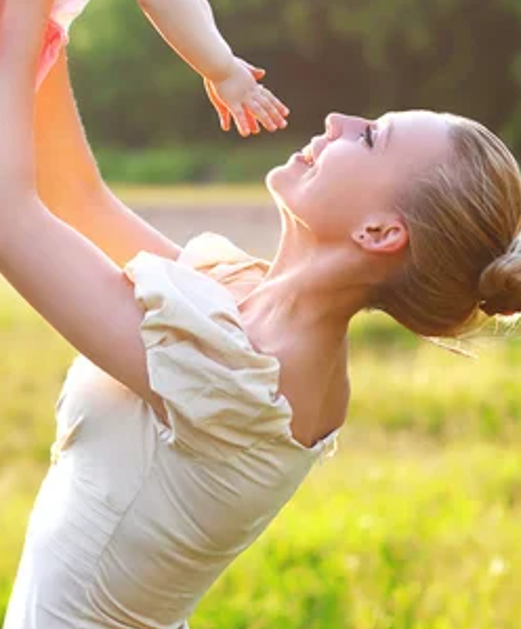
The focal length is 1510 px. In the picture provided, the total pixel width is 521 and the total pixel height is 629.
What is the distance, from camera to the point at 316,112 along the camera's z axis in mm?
41560

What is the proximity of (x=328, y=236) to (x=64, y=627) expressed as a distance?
0.76 m

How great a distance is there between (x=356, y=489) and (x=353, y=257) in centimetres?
475

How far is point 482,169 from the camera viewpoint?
2.43 meters

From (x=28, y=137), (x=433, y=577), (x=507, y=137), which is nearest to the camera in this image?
(x=28, y=137)

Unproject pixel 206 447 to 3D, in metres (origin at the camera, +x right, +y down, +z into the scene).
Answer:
(-0.08, 0.21, 2.36)

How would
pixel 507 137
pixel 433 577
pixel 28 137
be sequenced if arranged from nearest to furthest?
pixel 28 137
pixel 433 577
pixel 507 137

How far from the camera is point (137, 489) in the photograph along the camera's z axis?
7.85 feet

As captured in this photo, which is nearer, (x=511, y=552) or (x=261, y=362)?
(x=261, y=362)

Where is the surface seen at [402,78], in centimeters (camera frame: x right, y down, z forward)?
(377, -626, 4022)

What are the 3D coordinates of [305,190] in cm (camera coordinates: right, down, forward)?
(7, -20, 245)

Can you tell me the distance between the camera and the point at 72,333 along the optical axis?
2.34 meters

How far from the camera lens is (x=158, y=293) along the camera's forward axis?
2319 mm

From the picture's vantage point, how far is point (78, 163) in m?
2.78

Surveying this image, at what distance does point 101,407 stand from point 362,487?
15.7 feet

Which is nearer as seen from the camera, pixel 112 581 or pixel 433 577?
pixel 112 581

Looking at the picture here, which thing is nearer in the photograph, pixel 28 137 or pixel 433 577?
pixel 28 137

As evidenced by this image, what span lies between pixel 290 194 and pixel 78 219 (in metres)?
0.52

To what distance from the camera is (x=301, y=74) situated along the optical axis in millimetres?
40817

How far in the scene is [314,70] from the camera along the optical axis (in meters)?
40.7

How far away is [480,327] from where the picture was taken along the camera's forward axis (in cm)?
267

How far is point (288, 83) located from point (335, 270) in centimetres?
3927

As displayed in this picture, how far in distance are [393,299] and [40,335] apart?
856 cm
